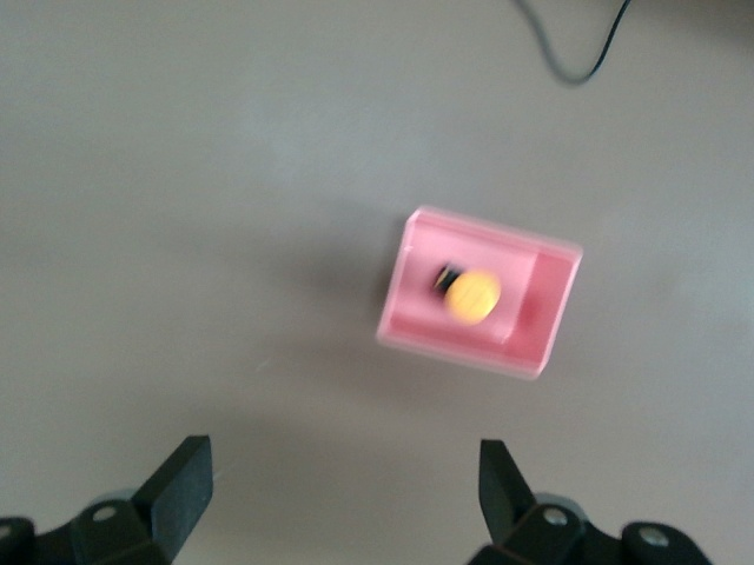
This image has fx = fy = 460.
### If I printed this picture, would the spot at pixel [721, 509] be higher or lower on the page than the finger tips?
lower

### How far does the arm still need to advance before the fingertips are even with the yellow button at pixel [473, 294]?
20.1 centimeters

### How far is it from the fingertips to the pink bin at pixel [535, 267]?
31.7 centimeters

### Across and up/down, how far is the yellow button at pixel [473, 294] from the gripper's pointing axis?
right by 8.6 centimeters / up by 2.8 centimeters

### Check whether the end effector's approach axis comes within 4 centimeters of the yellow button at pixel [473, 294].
no

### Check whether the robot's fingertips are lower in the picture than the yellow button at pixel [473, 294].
yes

